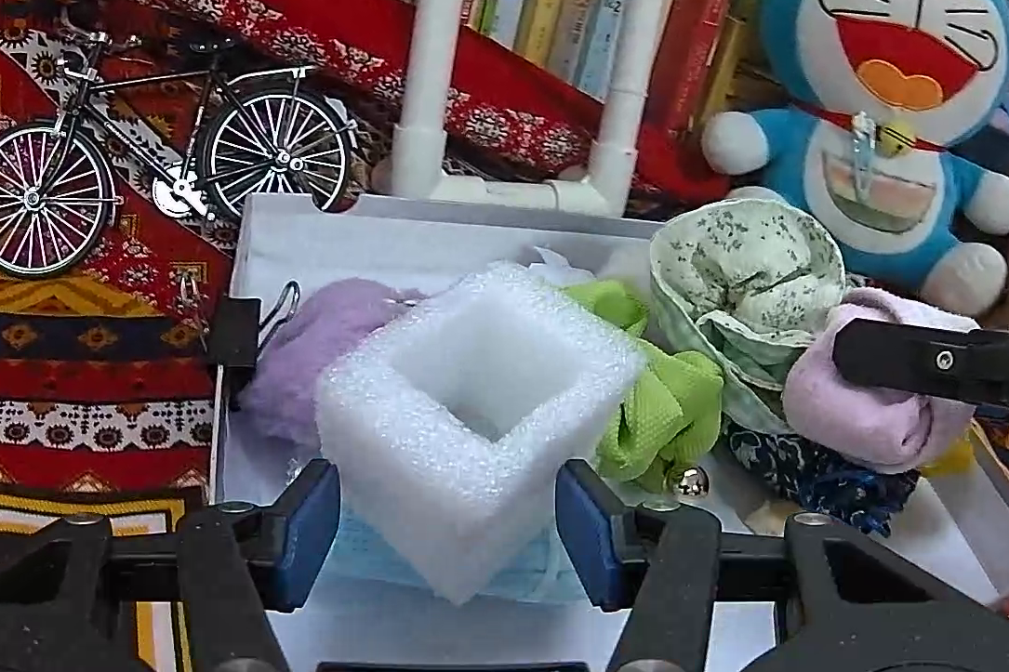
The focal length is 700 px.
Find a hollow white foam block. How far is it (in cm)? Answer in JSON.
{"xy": [448, 425], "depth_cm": 13.3}
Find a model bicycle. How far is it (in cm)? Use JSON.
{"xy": [40, 193], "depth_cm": 25.3}
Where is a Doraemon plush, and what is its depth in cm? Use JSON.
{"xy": [887, 30], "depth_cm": 30.8}
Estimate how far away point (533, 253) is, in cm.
31.1
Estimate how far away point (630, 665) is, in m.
0.06
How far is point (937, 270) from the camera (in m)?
0.35
